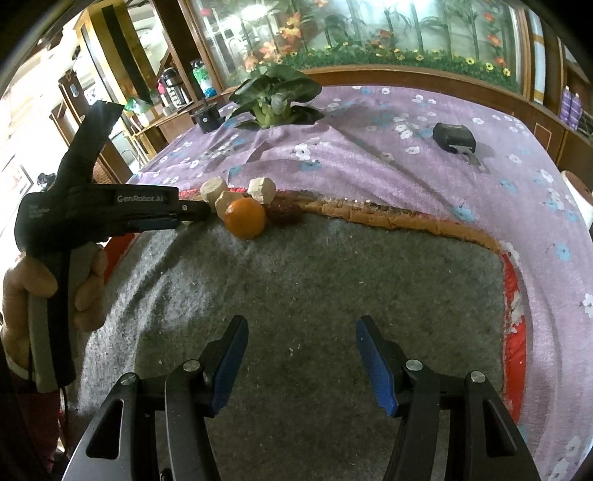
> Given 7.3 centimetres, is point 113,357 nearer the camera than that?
No
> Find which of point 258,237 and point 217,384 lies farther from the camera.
Point 258,237
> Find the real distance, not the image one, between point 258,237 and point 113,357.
18.2 centimetres
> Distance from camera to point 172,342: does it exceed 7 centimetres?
Yes
